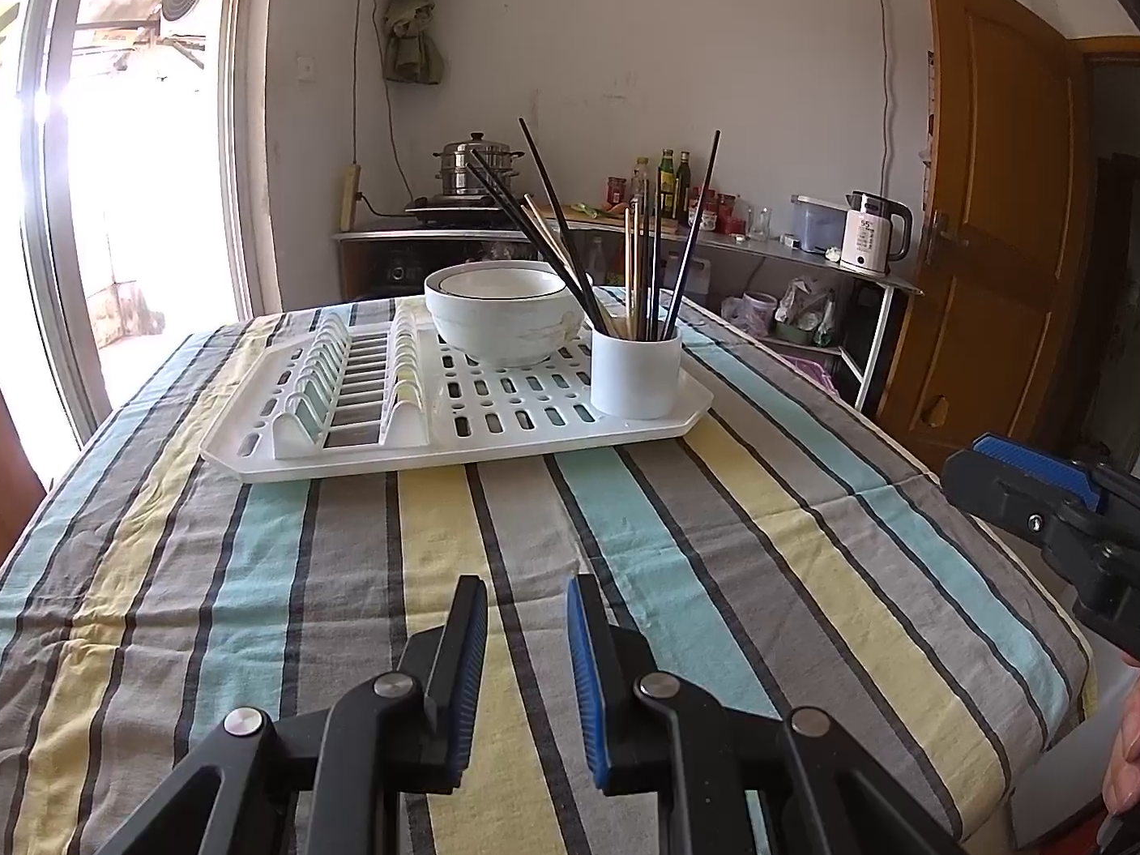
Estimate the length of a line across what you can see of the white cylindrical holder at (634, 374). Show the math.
Real size ≈ 6.6 cm
Edge pixels: (591, 374), (679, 378)
Size in pixels = √((679 − 591)² + (378 − 374)²) = 88 px
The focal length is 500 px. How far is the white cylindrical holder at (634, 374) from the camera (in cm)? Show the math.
Distance from the camera = focal length × real size / size in pixels = 500 × 6.6 / 88 = 37.5 cm
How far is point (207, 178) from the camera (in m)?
1.075
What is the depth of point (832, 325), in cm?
146.7
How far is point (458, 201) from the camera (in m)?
1.377
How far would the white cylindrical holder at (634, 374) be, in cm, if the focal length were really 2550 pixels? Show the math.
Distance from the camera = focal length × real size / size in pixels = 2550 × 6.6 / 88 = 191.2 cm
